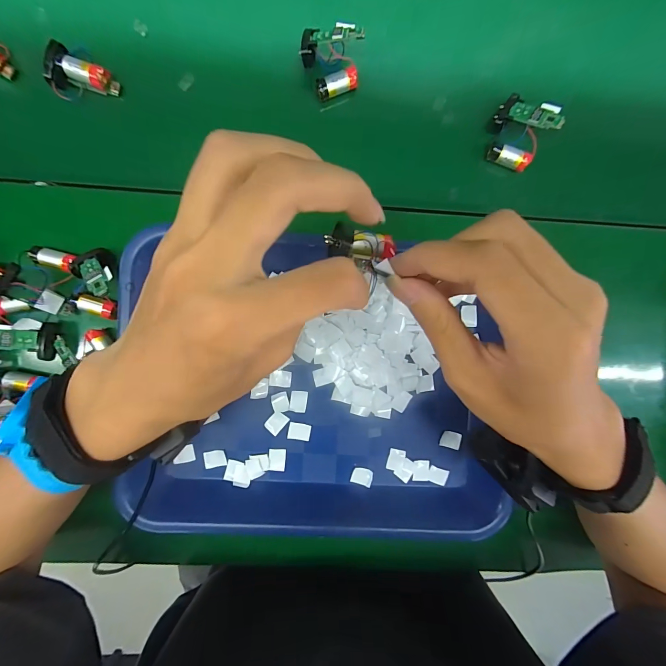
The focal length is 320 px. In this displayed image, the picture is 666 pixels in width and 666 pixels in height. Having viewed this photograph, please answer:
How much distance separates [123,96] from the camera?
282 mm

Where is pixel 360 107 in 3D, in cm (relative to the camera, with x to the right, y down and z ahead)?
(2.6, -20.9, 29.7)

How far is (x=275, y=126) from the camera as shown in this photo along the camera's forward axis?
296 millimetres

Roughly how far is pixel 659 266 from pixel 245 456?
0.439 m

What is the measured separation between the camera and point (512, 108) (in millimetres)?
281

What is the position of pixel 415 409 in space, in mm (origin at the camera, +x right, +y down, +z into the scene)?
(78, 72, 302)

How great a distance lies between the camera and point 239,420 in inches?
11.64

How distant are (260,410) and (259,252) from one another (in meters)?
0.210

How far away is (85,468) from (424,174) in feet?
1.107

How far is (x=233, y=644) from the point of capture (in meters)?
0.230

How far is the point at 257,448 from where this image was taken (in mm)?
296

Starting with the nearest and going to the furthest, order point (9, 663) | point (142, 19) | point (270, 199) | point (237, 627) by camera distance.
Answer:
point (270, 199)
point (9, 663)
point (237, 627)
point (142, 19)

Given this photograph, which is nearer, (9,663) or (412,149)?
(9,663)

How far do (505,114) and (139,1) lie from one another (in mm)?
336

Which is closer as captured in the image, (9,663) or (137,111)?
(9,663)

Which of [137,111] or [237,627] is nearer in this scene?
[237,627]

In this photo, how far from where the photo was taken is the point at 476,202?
30.4cm

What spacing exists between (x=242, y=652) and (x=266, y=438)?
0.477 feet

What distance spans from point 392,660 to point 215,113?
0.461 m

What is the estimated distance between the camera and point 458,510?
29.3 centimetres

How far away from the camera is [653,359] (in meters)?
0.314

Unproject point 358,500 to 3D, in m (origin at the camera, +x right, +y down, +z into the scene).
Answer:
(0.025, 0.164, 0.314)

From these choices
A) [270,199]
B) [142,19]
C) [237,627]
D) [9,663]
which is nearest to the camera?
[270,199]
